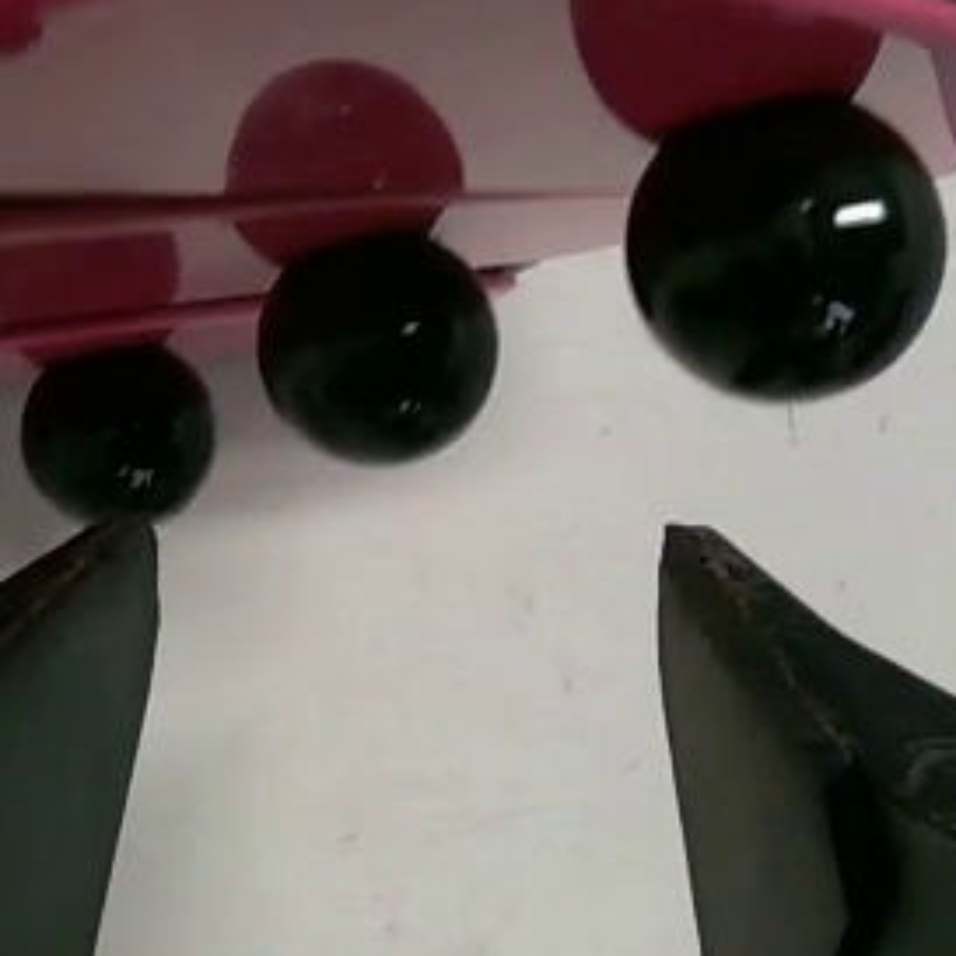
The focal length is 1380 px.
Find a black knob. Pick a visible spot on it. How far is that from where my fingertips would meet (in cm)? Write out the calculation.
Where the fingertips would meet: at (400, 554), depth ≈ 14.9 cm
Black knob: at (782, 229), depth ≈ 12.4 cm
Forward = object depth - fingertip depth = 12.4 - 14.9 = -2.5 cm
Right of the fingertips ≈ 3.5 cm
Down from the fingertips ≈ -3.2 cm
Total distance = √(forward² + right² + down²) = √((-2.5)² + 3.5² + (-3.2)²) = 5.4 cm
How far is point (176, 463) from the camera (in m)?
0.212
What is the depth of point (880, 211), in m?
0.125
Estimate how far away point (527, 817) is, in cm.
31.6
